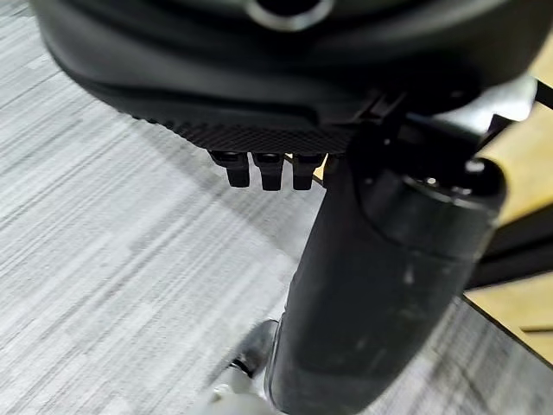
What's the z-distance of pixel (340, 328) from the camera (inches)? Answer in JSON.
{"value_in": 2.6}
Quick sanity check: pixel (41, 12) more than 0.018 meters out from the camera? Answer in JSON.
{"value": true}
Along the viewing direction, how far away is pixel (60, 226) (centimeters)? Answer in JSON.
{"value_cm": 64.2}
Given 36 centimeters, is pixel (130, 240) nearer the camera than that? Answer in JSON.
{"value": false}
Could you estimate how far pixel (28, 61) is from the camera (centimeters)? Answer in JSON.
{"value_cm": 87.0}
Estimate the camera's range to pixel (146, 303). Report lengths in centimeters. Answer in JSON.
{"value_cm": 58.7}
